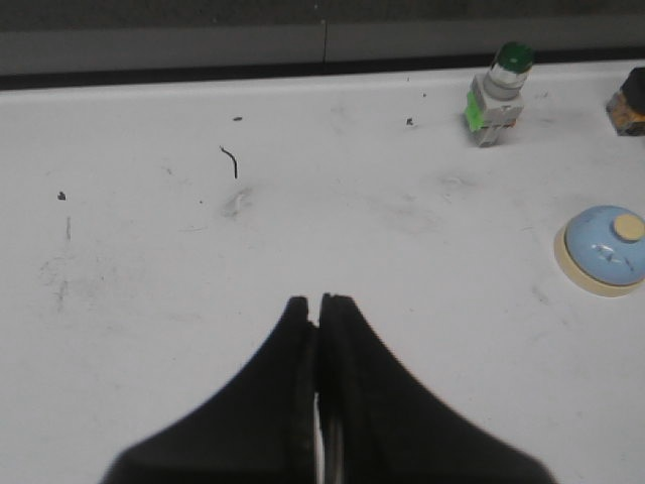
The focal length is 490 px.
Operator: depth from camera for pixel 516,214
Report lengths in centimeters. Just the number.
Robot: 38
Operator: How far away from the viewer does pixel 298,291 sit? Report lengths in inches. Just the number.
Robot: 13
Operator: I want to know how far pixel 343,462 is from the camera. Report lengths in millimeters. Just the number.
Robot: 76
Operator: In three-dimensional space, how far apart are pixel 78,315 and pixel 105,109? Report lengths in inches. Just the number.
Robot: 7
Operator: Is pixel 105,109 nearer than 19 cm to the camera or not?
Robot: no
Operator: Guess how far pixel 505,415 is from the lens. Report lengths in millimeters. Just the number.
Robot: 300
